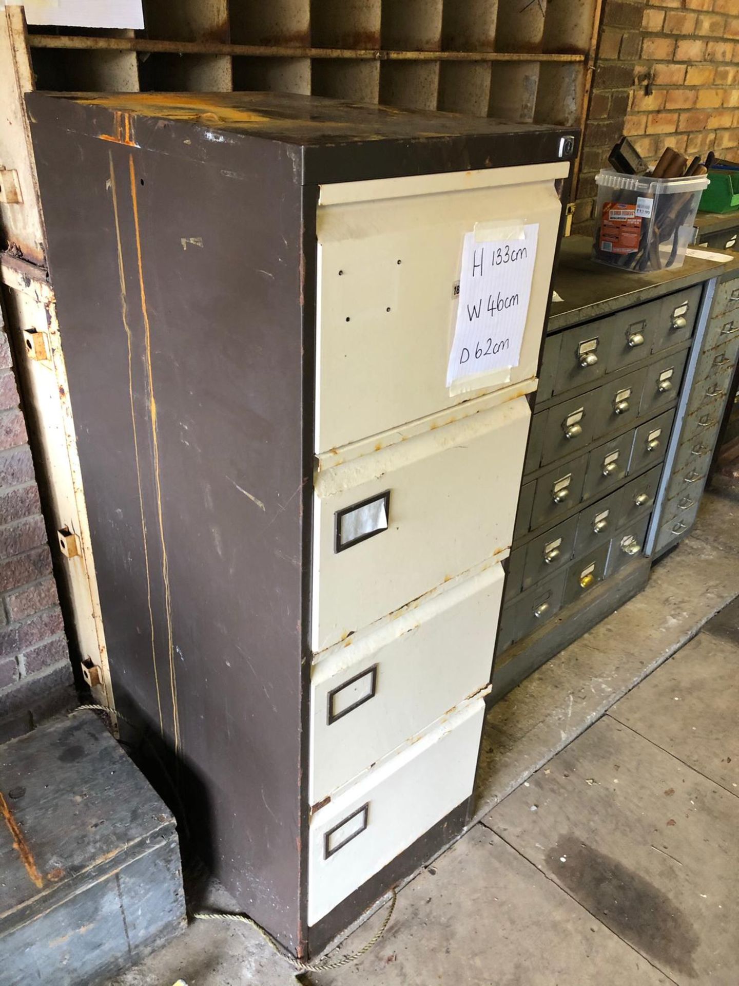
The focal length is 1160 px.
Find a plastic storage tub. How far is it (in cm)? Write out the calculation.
Location: (644, 220)
Edge pixels: (593, 244), (707, 185)
Size in the image = sqrt((707 - 593)^2 + (244 - 185)^2) = 128 px
True size ≈ 29.8 cm
Depth = focal length * true size / size in the image = 1160 * 29.8 / 128 = 270.1 cm
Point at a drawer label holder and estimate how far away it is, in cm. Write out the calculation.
Location: (362, 520)
Edge pixels: (334, 543), (389, 499)
Size in the image = sqrt((389 - 334)^2 + (543 - 499)^2) = 70 px
True size ≈ 10.1 cm
Depth = focal length * true size / size in the image = 1160 * 10.1 / 70 = 167.4 cm
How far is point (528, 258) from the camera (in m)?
1.66
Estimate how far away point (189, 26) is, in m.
1.95
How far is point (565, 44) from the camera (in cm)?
280.0
